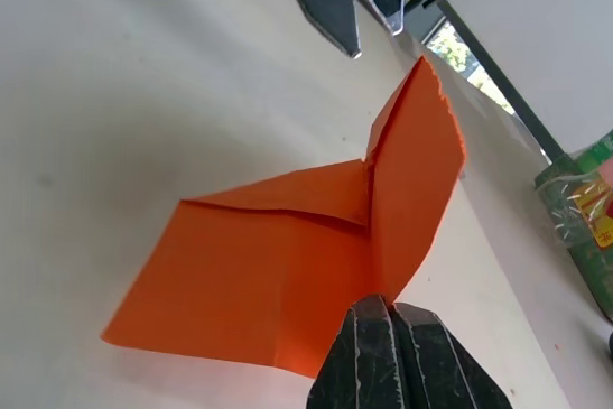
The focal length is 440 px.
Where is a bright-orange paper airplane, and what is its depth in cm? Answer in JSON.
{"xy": [289, 230], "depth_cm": 14.9}
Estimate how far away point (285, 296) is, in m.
0.14
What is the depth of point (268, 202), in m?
0.16
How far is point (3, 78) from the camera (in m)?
0.14
